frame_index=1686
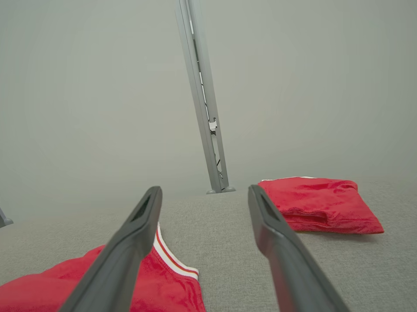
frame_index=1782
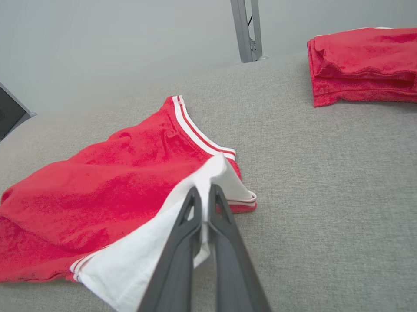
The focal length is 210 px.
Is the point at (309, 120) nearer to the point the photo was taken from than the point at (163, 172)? No.
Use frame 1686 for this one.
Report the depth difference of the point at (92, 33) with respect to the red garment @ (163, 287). Roughly 429 millimeters.
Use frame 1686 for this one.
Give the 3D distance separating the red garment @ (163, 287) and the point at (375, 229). Roughly 269 millimeters.
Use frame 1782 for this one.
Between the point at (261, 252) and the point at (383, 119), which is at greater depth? The point at (383, 119).
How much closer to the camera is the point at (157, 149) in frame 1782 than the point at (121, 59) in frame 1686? 430 millimeters.
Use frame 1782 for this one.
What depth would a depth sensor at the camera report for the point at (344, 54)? Roughly 240 millimeters.
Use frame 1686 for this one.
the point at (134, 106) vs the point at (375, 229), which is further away The point at (134, 106).
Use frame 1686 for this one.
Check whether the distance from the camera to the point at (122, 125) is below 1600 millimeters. Yes.
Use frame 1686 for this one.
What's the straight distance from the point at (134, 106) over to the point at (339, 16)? Roughly 664 millimeters.
